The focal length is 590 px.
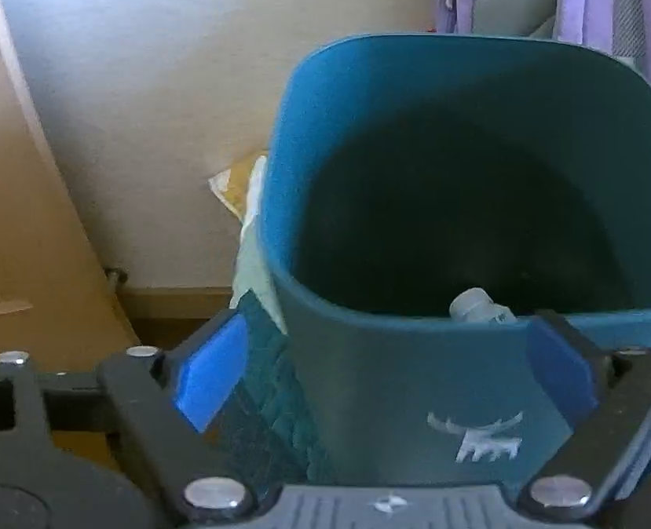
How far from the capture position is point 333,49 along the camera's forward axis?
345mm

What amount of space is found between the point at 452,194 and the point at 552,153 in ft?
0.281

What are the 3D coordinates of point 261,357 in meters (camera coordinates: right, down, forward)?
(-0.060, 0.086, 0.540)

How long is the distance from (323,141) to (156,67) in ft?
1.233

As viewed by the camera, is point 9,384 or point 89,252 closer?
point 9,384

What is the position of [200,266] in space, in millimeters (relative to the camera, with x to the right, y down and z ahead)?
(-202, 6, 941)

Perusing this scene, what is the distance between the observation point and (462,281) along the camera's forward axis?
0.521m

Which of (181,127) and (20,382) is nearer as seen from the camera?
(20,382)

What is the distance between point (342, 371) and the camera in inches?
10.08

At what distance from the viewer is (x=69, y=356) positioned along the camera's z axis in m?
0.934

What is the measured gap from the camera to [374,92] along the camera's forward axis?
1.251ft

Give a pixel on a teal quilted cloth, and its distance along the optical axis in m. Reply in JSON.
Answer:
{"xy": [268, 410], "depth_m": 0.505}

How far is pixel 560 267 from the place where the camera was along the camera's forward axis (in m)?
0.445

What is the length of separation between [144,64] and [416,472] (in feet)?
1.797

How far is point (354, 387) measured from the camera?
0.264 metres

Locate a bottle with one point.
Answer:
[477,308]

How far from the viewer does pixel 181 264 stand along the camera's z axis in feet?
3.068

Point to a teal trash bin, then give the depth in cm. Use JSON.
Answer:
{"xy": [495, 348], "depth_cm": 21.9}

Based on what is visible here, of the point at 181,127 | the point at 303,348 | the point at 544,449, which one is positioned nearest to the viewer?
the point at 303,348

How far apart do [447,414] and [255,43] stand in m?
0.507
